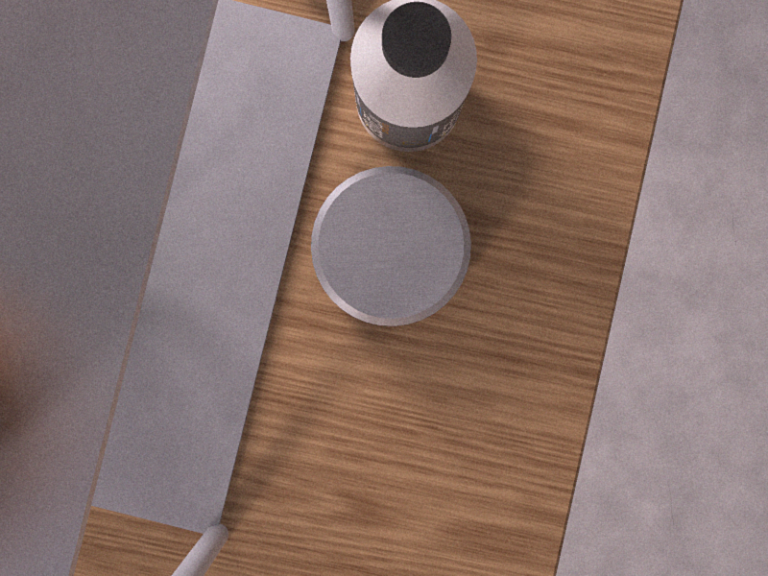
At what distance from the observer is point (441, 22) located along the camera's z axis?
1.450ft

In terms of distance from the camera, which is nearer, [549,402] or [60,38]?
[60,38]

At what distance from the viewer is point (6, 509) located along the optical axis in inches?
9.98

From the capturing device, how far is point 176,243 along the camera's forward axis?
57.4 centimetres

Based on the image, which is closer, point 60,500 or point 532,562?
point 60,500

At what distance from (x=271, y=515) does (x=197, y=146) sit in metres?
0.210

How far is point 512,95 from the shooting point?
58.1 centimetres

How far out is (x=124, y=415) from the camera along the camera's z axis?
1.881 ft

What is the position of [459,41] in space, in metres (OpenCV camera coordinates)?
(0.034, -0.112, 0.470)

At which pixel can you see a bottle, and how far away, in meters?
(412, 72), 0.445 meters

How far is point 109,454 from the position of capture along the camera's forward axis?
1.880 feet

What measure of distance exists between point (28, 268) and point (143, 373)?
327 millimetres

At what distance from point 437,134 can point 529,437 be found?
0.578 ft

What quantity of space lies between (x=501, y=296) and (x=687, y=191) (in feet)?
2.979

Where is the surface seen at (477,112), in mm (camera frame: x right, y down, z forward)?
(53, -98, 580)

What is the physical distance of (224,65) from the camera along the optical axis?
57.5 centimetres

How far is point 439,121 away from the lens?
0.498 meters

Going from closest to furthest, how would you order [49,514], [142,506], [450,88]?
1. [49,514]
2. [450,88]
3. [142,506]
